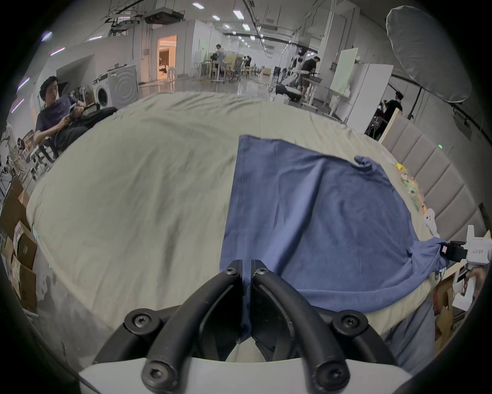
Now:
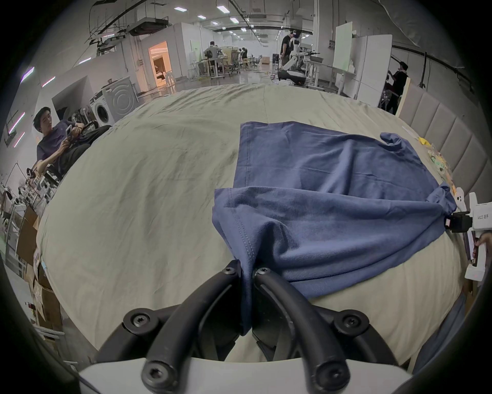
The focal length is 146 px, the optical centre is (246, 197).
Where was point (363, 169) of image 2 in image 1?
[330, 182]
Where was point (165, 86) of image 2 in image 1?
[166, 80]
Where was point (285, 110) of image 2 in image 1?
[276, 128]
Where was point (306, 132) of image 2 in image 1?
[290, 149]
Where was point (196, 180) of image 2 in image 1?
[204, 172]
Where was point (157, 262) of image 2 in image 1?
[171, 227]
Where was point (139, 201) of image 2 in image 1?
[154, 182]
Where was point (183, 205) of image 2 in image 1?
[193, 189]
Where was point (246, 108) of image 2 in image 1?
[244, 121]
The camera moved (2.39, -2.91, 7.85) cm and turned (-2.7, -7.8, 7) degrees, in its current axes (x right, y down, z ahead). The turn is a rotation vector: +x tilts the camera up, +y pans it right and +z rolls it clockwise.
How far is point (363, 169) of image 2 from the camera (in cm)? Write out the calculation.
Same point in image 1: (330, 182)
Lens distortion: too large to triangulate
Estimated depth ≈ 22.2 cm
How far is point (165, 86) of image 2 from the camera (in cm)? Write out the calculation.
Same point in image 1: (166, 80)
Lens distortion: too large to triangulate
Estimated depth ≈ 421.5 cm
